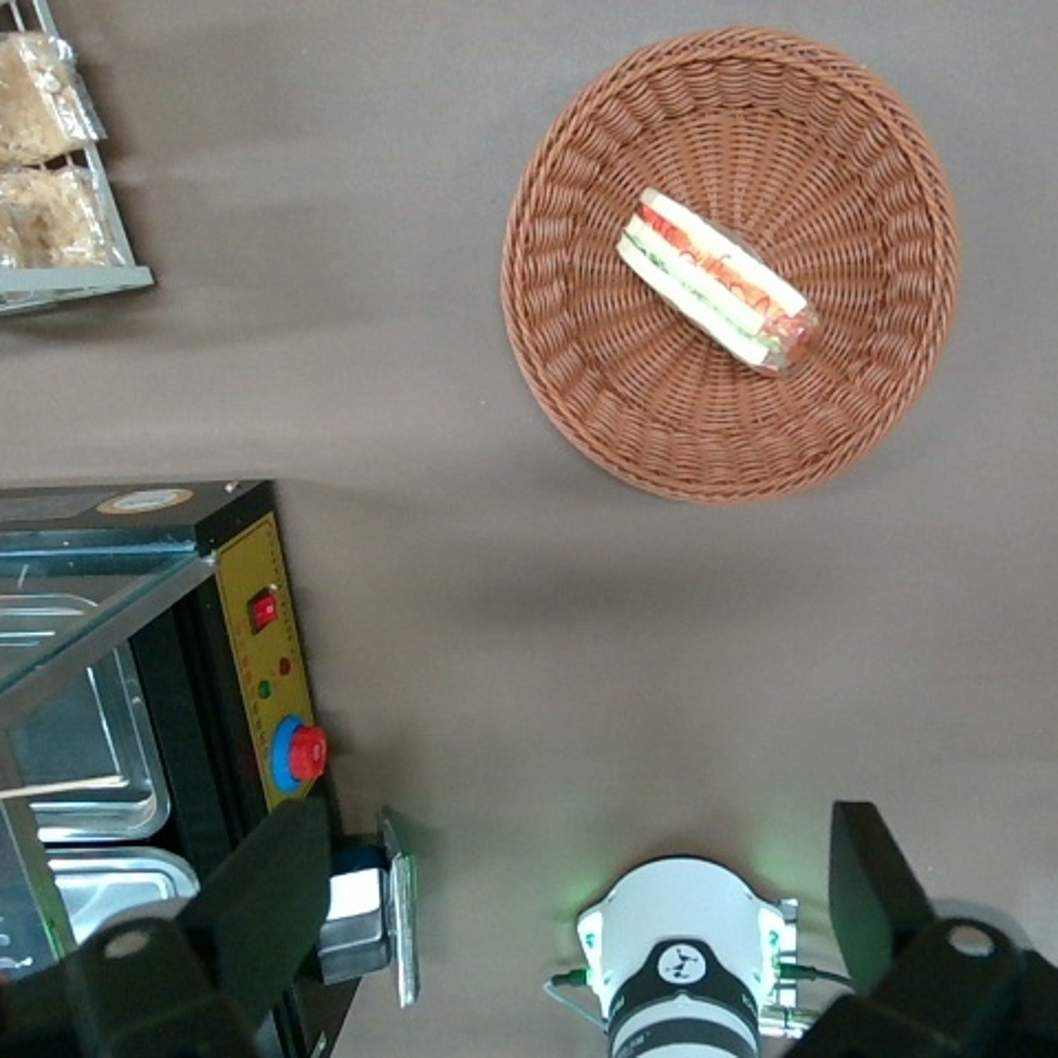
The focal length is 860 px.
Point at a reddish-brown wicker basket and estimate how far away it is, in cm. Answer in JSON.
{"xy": [759, 126], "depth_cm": 55.6}
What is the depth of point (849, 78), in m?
0.507
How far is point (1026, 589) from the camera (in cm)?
67.9
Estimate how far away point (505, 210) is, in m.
0.594
